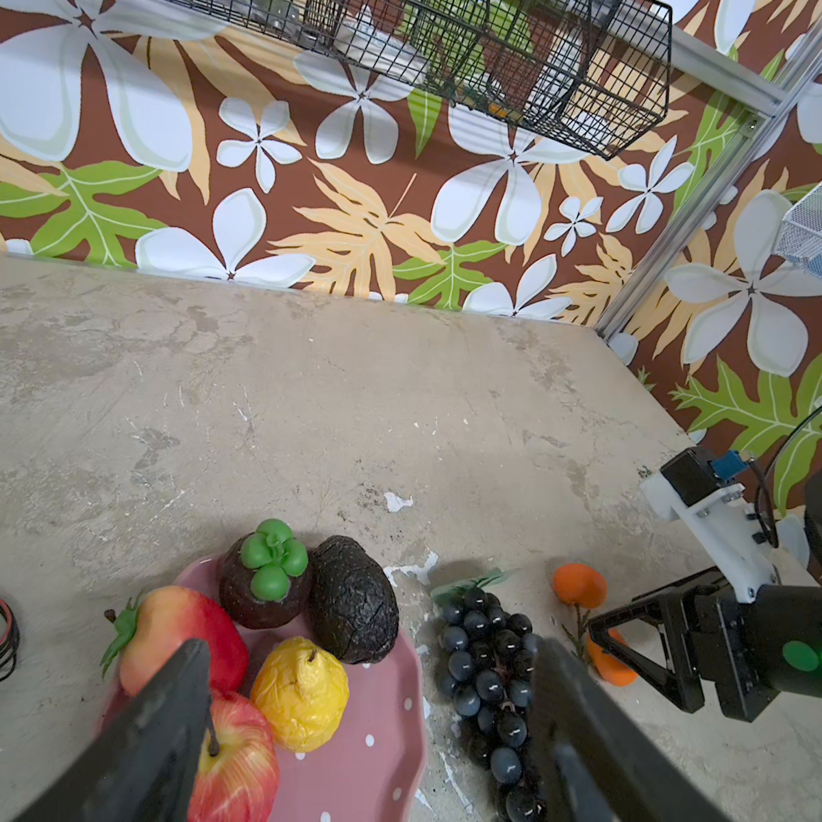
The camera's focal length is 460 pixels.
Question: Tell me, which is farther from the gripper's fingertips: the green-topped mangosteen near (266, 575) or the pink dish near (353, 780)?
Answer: the pink dish

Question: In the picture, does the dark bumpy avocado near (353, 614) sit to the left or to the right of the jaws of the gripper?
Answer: left

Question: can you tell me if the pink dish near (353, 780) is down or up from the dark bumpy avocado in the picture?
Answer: down

